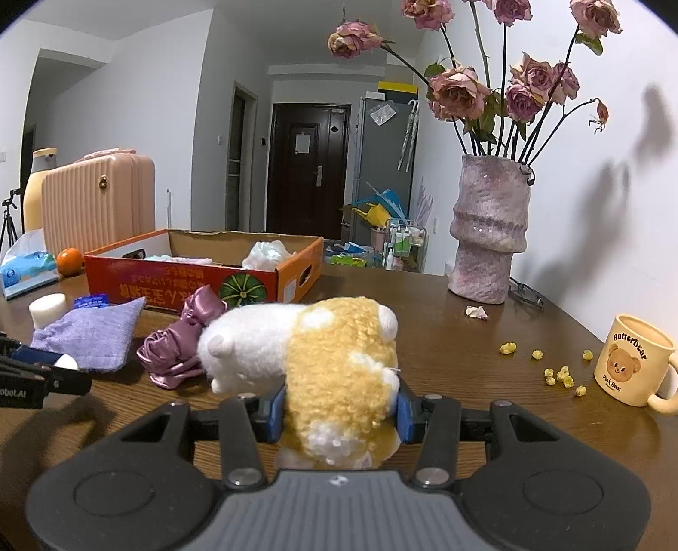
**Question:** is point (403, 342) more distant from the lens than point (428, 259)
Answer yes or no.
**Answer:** No.

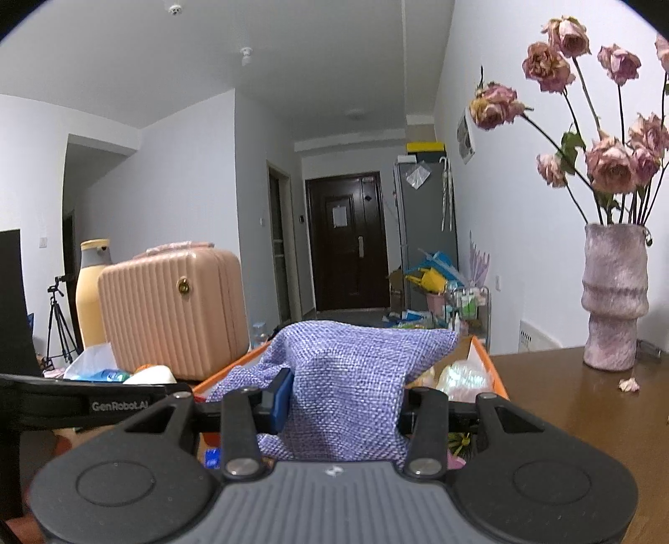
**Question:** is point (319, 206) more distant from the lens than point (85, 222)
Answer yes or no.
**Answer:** Yes.

